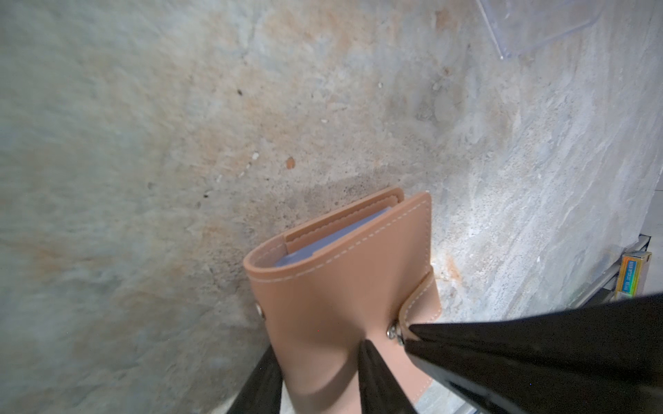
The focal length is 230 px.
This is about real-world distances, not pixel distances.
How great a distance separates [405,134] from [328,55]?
0.046m

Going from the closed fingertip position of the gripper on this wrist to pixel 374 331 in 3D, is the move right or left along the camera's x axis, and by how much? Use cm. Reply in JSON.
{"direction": "right", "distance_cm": 2.3}

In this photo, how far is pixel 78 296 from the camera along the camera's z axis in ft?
0.204

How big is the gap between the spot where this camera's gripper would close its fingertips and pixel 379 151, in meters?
0.082

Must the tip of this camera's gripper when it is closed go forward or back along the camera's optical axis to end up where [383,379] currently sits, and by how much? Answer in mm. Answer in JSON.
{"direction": "back", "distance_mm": 24}

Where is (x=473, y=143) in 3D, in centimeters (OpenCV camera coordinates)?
(8.4, -3.9, 12.7)

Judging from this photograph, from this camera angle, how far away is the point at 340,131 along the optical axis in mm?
88

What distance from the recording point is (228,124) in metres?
0.070

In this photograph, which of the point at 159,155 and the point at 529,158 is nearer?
the point at 159,155

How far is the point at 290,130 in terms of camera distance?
79 mm

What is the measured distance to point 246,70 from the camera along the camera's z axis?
2.72 inches

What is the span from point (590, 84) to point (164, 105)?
0.922 feet

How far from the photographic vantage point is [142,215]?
6.5 cm

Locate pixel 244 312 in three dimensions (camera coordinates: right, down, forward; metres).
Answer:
(-0.028, 0.031, 0.085)

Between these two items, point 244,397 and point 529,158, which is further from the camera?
point 529,158

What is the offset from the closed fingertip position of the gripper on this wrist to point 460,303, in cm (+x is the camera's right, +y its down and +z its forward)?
(9.7, 0.3, 6.5)

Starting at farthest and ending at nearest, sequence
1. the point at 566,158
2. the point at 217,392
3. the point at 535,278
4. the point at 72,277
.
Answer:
the point at 535,278 → the point at 566,158 → the point at 217,392 → the point at 72,277

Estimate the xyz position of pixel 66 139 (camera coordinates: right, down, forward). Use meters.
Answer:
(-0.060, -0.018, 0.055)

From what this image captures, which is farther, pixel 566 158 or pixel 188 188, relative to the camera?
pixel 566 158

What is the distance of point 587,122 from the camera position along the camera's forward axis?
19.0 cm

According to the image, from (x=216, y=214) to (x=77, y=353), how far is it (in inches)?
2.03

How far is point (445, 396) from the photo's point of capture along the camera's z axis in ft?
0.591

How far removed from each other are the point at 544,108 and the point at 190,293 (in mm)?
226

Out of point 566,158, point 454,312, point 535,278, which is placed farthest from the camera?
point 535,278

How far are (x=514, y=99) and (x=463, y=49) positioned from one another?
5.5cm

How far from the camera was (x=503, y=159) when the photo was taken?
0.144m

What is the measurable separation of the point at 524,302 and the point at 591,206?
0.128 metres
